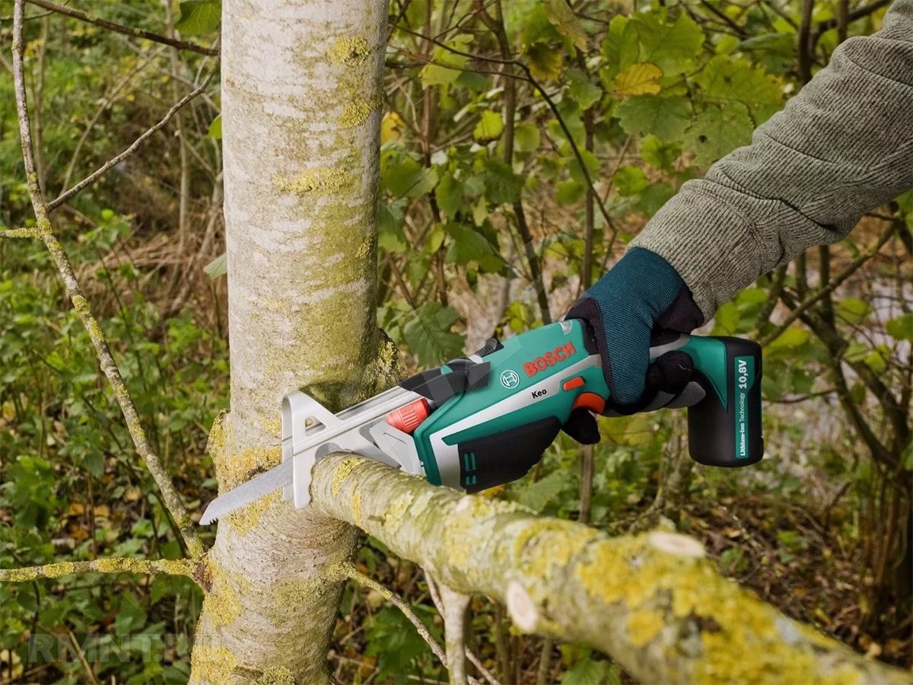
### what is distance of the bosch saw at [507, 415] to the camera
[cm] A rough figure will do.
81

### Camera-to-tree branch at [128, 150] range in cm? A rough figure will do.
80

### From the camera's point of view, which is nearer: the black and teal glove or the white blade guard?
white blade guard

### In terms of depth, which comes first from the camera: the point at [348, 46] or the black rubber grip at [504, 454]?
point at [348, 46]

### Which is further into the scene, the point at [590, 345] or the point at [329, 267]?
point at [590, 345]

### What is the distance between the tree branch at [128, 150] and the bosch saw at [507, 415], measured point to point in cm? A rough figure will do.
35

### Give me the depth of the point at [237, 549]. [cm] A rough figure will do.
73

